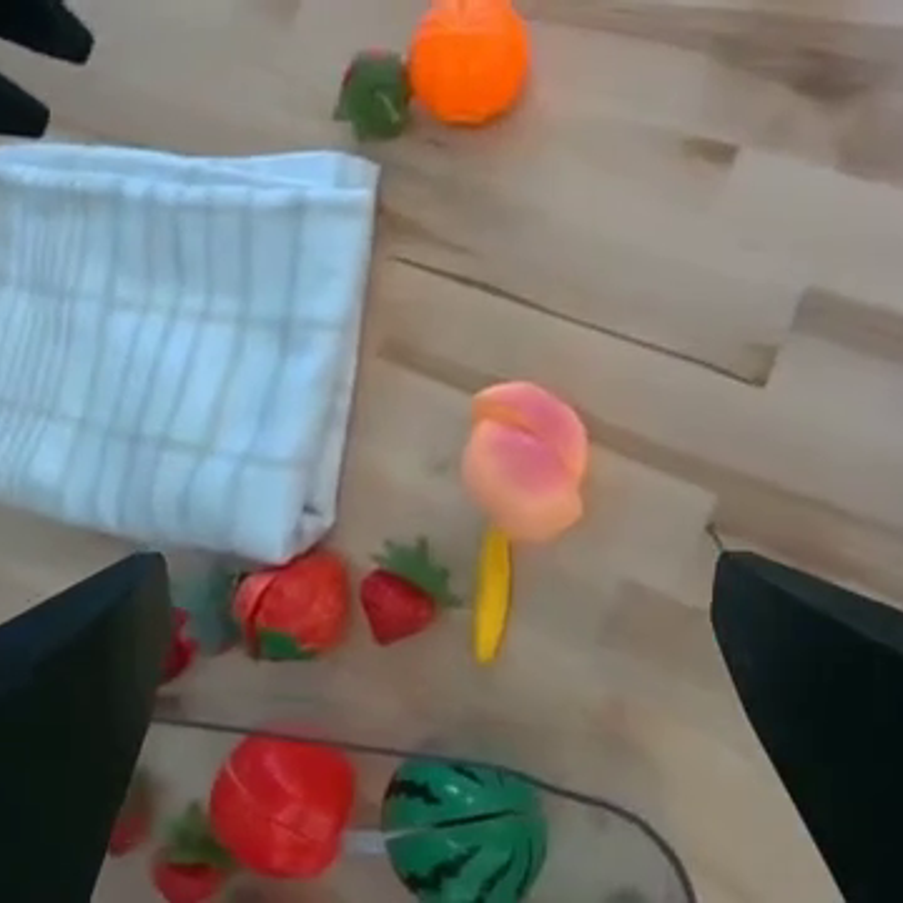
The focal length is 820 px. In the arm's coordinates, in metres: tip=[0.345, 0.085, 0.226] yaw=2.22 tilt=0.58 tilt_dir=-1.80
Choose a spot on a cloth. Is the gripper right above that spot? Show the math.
Cloth: at (131, 405)
Spot straight below the gripper: (642, 533)
Gap right in the picture ≈ -0.224 m
Gap up in the picture ≈ 0.058 m
Picture right, in the arm's axes = (cos(yaw), sin(yaw)) = (cos(2.22), sin(2.22)) = (-0.605, 0.797)
Picture up, in the arm's axes = (-sin(yaw), cos(yaw)) = (-0.797, -0.605)
Move = gap right * picture right + gap up * picture up = -0.224 * (-0.605, 0.797) + 0.058 * (-0.797, -0.605) = (0.089, -0.214) m
New position = tip + move = (0.345, 0.085) + (0.089, -0.214) = (0.434, -0.129) m
Length of the move = sqrt(0.089^2 + (-0.214)^2) = 0.232 m
Lined up (within 0.02 m)? 0.232 >= 0.02, so no
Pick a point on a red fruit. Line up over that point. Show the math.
Red fruit: at (287, 605)
Spot straight below the gripper: (642, 533)
Gap right in the picture ≈ -0.137 m
Gap up in the picture ≈ -0.029 m
Picture right, in the arm's axes = (cos(yaw), sin(yaw)) = (cos(2.22), sin(2.22)) = (-0.605, 0.797)
Picture up, in the arm's axes = (-sin(yaw), cos(yaw)) = (-0.797, -0.605)
Move = gap right * picture right + gap up * picture up = -0.137 * (-0.605, 0.797) + (-0.029) * (-0.797, -0.605) = (0.106, -0.092) m
New position = tip + move = (0.345, 0.085) + (0.106, -0.092) = (0.451, -0.007) m
Length of the move = sqrt(0.106^2 + (-0.092)^2) = 0.140 m
Lined up before moving (within 0.02 m)? 0.140 >= 0.02, so no
